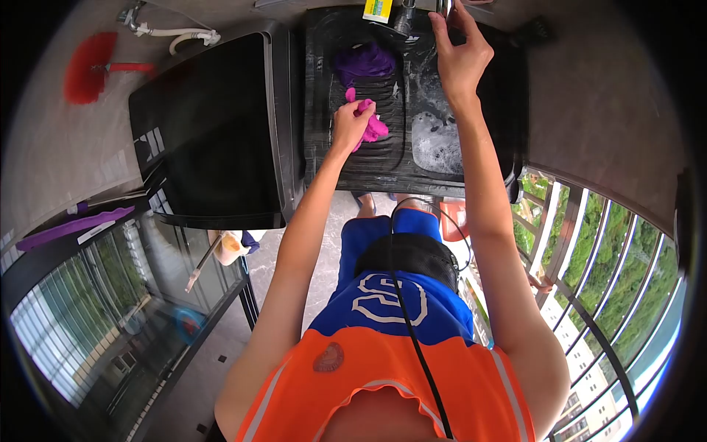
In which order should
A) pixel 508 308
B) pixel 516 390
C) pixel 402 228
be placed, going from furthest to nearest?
pixel 402 228 > pixel 508 308 > pixel 516 390

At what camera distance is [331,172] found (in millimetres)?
396

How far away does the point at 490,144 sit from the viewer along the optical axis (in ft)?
0.862

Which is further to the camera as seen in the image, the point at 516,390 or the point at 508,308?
the point at 508,308

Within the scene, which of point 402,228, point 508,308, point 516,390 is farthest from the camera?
point 402,228

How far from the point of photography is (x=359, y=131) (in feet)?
1.312

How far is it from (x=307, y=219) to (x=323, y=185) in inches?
2.63

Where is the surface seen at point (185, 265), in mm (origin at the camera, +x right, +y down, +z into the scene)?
(-1705, 428, 1940)

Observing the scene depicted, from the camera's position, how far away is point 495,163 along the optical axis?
0.273 metres

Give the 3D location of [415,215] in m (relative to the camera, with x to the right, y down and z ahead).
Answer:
(0.234, -0.033, 0.739)

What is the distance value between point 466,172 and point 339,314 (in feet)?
0.916

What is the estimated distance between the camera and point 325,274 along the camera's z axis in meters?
1.678

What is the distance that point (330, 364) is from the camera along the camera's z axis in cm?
21.0

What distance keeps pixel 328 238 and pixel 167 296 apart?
2199mm

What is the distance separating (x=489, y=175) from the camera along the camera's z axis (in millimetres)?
276

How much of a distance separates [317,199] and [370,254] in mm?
206

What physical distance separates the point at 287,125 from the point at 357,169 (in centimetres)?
22.6

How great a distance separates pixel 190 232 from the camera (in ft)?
5.719

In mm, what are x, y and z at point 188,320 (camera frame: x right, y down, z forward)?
(-1879, 1133, 2042)

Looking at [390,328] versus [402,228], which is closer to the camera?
[390,328]

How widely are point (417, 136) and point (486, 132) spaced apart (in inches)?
16.76

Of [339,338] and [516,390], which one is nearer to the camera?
[516,390]

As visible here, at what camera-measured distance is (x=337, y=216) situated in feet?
4.930
